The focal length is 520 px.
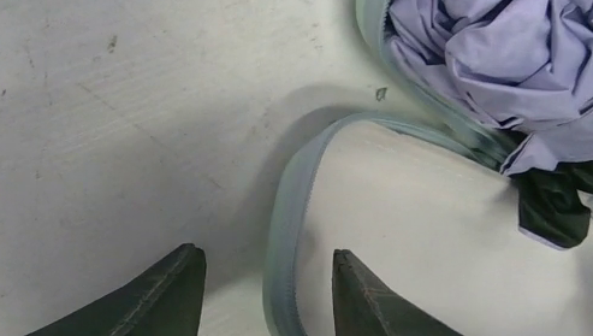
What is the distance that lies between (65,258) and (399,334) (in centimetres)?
9.0

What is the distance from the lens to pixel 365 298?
0.100 m

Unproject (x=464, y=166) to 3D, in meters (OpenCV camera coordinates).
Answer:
(0.060, 0.000, 0.188)

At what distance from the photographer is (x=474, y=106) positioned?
0.476 ft

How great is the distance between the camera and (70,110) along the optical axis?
4.78 inches

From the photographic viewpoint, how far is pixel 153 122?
13.3cm

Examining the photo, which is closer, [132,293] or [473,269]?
[132,293]

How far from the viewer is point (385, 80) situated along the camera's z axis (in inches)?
6.71

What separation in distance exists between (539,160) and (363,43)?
0.233 feet

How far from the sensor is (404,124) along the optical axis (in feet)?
0.562

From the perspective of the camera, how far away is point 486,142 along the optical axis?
0.186m

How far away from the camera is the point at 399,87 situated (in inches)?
6.87

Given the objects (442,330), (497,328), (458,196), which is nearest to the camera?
(442,330)

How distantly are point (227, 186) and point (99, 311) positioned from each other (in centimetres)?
6.4

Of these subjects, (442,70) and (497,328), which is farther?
(497,328)

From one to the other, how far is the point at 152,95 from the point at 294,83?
4.2 cm

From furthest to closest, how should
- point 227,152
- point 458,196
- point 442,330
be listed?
1. point 458,196
2. point 227,152
3. point 442,330

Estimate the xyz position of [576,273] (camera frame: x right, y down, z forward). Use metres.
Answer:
(0.137, 0.052, 0.254)

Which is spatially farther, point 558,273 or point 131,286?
point 558,273

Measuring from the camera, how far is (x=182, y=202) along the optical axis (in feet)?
0.472

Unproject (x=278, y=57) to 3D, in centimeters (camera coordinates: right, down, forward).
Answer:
(-0.5, -3.1, 14.7)

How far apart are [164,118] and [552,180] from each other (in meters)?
0.138

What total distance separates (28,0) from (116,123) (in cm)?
3.3
